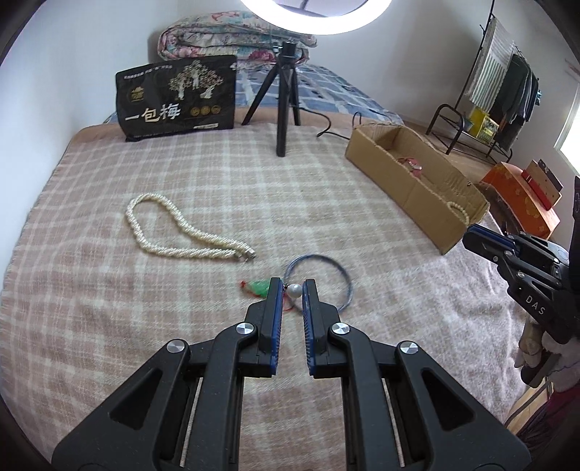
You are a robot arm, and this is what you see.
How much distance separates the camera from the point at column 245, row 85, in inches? ~25.6 inches
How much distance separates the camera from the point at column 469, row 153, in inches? ~66.8 inches
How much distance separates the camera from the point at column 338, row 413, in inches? ~5.5 inches
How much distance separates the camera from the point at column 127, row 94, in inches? ~10.5 inches
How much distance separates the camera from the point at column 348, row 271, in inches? ~9.2 inches
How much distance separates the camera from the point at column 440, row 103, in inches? ~63.2 inches
